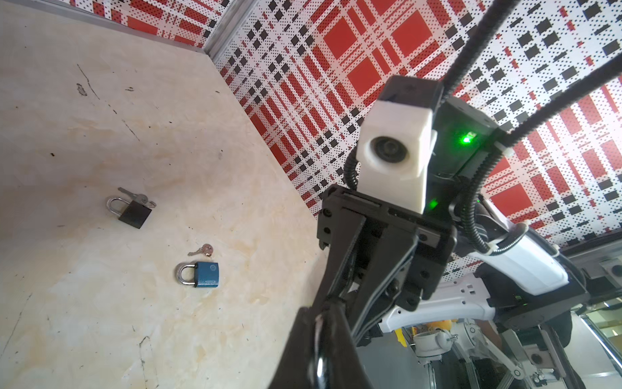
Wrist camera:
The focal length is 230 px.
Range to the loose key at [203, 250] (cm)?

40.0 cm

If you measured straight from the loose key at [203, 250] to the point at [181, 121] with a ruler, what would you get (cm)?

27.2 cm

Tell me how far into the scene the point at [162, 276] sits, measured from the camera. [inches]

13.3 in

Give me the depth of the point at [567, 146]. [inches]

19.8 in

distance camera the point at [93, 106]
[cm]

37.4 cm

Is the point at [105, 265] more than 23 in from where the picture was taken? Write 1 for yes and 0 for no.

0

